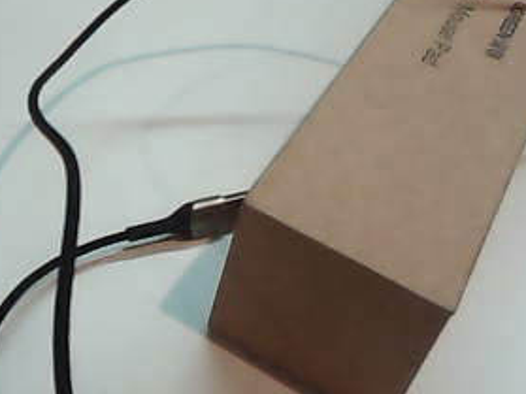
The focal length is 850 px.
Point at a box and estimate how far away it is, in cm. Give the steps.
Pixel: (364, 225)
Opposite edges: (314, 109), (493, 214)
Apparent size = sqrt((493 - 314)**2 + (214 - 109)**2) = 208 px
Actual size ~ 6.4 cm
Depth = focal length * actual size / apparent size = 850 * 6.4 / 208 = 26.2 cm
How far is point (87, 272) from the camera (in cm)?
31.0
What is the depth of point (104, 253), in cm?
31.7
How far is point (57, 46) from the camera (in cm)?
40.7
